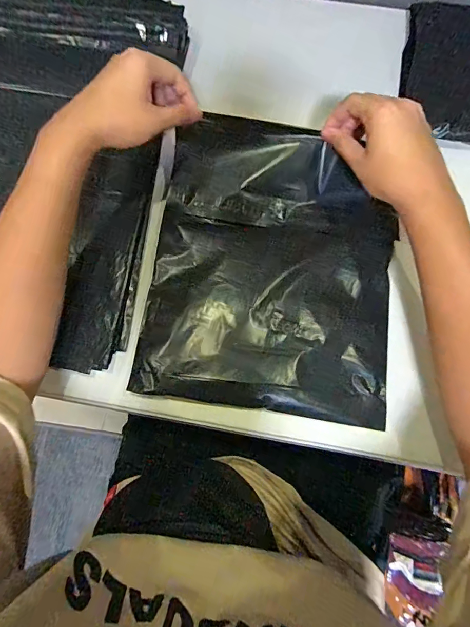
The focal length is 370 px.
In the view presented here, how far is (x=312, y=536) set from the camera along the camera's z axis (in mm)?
473

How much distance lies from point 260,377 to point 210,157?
0.261m

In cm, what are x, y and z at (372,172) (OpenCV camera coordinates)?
(13.6, -14.0, 37.2)

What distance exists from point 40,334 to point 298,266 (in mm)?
278

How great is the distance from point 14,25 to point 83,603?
65.0 cm

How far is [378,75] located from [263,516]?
0.599 meters

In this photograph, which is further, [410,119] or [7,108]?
[7,108]

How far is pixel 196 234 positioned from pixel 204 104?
210 millimetres

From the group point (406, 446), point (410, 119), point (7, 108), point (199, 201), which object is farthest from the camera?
point (7, 108)

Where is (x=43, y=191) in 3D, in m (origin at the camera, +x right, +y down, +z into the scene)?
(-0.174, -0.111, 0.340)

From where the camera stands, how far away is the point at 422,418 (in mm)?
396

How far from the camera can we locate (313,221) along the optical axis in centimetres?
44.2

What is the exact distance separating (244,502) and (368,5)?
711 millimetres

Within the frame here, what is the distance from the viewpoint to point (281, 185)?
0.445m

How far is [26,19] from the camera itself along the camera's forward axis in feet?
1.612

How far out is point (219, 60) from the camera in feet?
1.708

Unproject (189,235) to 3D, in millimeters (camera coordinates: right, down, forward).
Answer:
(-53, -90, 433)

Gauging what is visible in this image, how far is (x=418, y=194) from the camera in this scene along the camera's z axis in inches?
13.71

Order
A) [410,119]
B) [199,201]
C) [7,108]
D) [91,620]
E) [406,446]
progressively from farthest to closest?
[7,108] > [199,201] > [406,446] > [410,119] > [91,620]

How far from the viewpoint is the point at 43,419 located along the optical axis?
600 mm

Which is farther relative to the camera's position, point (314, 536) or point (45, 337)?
point (314, 536)

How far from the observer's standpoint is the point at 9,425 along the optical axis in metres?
0.311

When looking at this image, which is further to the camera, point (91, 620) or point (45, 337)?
point (45, 337)
